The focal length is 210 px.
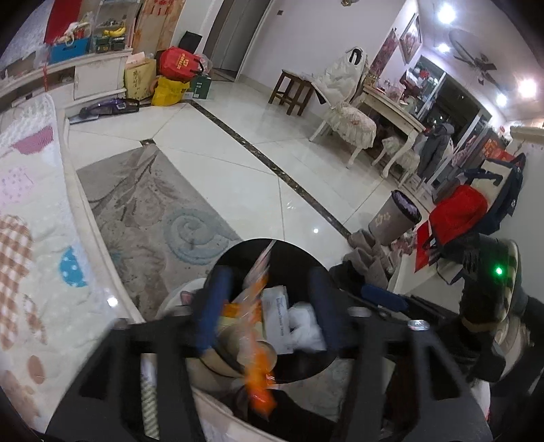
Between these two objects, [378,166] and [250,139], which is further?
[378,166]

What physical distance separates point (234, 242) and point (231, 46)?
3677 millimetres

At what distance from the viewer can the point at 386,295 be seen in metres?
0.207

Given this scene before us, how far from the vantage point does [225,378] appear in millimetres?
336

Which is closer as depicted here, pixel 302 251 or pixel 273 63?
pixel 302 251

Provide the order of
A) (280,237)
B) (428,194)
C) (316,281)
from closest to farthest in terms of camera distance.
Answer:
(316,281)
(280,237)
(428,194)

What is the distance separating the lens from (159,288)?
1.861 feet

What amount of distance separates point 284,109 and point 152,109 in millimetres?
1640

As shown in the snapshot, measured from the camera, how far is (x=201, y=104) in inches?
62.51

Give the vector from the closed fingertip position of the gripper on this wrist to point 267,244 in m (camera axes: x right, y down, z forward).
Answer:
(-0.003, -0.001, 0.184)

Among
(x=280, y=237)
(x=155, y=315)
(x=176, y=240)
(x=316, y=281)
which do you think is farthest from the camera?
(x=280, y=237)

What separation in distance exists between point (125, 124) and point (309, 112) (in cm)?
205.1

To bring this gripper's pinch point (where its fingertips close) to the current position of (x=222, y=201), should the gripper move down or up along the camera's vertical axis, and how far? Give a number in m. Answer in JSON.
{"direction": "up", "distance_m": 0.131}

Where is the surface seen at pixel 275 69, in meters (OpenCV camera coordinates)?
(0.086, -2.096, 2.310)

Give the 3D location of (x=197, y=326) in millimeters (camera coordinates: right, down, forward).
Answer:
(-28, 41, 72)

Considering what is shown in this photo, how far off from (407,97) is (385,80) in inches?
15.89

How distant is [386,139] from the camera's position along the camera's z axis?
1979 millimetres

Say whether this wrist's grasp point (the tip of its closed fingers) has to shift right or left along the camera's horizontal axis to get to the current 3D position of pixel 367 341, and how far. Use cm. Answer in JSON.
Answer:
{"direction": "right", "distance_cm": 3.5}

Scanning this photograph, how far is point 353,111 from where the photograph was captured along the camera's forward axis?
1536 mm

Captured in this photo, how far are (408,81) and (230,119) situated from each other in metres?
3.527

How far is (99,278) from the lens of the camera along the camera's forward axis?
0.112m

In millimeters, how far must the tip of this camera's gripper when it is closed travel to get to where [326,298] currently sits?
48

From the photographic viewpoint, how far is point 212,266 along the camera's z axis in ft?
2.268

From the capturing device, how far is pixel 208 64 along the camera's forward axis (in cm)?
155.4

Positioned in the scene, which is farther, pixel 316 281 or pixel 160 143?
pixel 160 143

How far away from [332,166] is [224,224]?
1.192m

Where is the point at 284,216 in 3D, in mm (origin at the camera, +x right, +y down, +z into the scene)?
(75, -29, 1018)
